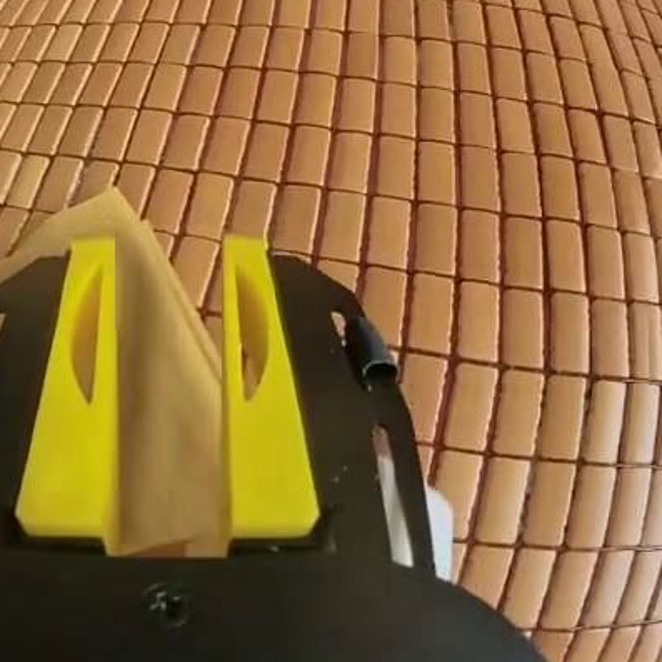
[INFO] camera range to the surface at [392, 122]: 24 centimeters.
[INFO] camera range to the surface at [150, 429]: 19 centimeters.
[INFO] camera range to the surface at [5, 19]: 24 centimeters.
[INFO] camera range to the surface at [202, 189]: 22 centimeters.
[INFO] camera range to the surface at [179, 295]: 21 centimeters.
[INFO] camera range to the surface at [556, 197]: 23 centimeters.
